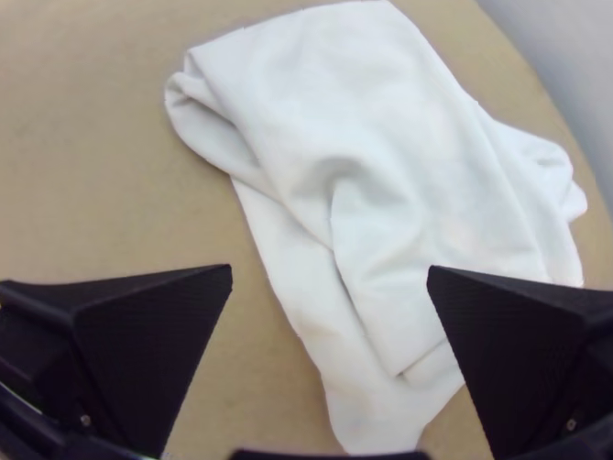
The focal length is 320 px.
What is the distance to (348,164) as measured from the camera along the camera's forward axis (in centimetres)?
18.0

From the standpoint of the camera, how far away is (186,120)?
0.193 metres

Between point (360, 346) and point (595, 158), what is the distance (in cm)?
41.4

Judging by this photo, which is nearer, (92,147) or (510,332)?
(510,332)

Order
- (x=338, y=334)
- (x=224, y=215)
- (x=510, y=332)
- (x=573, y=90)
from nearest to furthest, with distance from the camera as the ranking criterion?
(x=510, y=332) → (x=338, y=334) → (x=224, y=215) → (x=573, y=90)

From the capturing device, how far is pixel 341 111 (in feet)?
0.615

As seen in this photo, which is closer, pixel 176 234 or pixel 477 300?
pixel 477 300

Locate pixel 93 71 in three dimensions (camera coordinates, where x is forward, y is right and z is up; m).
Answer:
(0.194, -0.182, 0.123)

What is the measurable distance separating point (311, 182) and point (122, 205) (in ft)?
0.420

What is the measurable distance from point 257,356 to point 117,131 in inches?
7.16

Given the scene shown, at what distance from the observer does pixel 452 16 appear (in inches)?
10.77

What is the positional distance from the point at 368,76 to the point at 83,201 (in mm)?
219

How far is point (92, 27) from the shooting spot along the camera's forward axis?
19.9 cm

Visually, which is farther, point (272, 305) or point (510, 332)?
point (272, 305)

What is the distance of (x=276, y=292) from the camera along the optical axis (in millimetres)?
186

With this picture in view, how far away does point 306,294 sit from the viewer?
7.15 inches

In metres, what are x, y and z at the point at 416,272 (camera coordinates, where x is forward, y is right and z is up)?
(0.154, 0.056, -0.023)

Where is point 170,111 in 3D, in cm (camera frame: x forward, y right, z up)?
(19.3, -9.6, 7.9)

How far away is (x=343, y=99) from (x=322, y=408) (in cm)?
20.3

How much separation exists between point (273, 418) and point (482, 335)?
0.523 feet

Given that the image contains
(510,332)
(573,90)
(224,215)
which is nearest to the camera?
(510,332)

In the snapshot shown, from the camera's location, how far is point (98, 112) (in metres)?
0.191

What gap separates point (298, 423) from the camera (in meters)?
0.180
